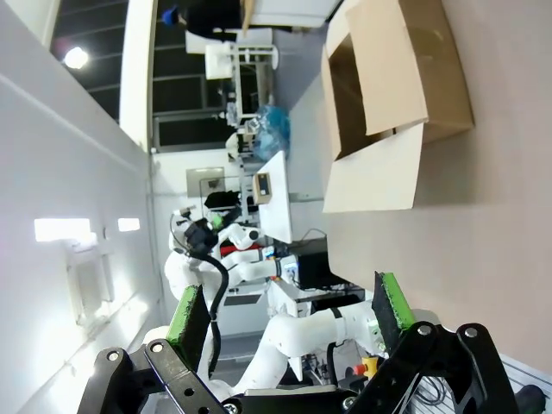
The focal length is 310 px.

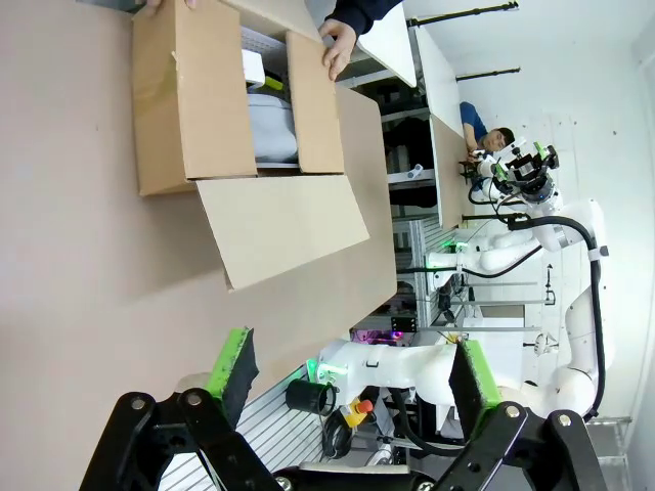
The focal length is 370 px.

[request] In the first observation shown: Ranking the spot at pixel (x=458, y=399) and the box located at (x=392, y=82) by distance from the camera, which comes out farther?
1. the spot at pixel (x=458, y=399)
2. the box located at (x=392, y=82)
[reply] 2
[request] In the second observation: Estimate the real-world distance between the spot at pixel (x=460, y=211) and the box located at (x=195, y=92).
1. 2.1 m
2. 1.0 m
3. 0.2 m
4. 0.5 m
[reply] 1
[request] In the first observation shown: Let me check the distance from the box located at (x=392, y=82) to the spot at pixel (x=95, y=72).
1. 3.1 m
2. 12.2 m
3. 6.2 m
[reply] 3
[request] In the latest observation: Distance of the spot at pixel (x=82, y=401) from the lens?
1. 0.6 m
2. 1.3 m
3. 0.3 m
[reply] 3
